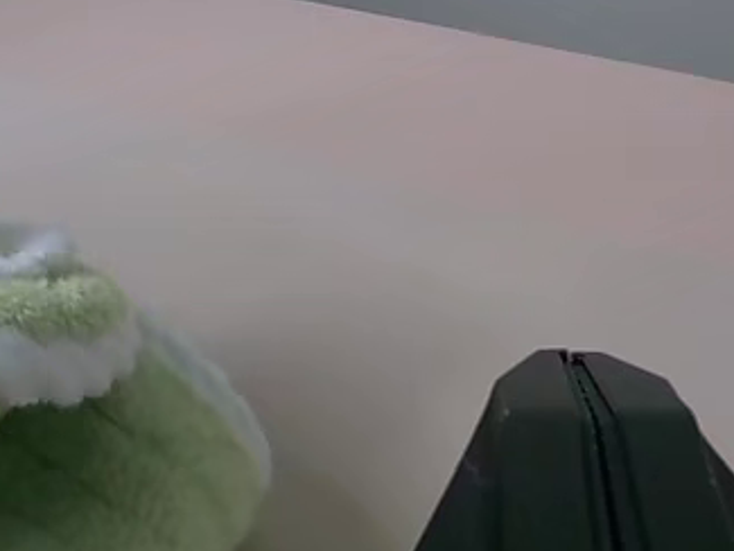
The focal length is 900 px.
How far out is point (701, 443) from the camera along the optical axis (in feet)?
0.228

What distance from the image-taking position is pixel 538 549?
61mm

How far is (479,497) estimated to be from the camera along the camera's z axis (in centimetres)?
6.8

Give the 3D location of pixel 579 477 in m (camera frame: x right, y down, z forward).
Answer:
(0.016, 0.016, 0.067)

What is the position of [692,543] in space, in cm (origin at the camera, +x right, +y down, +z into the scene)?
(2.3, 1.9, 6.1)

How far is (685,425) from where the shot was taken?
0.235 feet

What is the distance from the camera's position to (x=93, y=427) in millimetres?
134

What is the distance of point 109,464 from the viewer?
134 millimetres

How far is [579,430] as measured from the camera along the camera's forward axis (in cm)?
7.2

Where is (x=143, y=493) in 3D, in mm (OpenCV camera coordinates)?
(-32, 32, 134)

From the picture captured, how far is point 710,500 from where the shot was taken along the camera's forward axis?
6.5cm

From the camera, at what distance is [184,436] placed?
13.7 cm
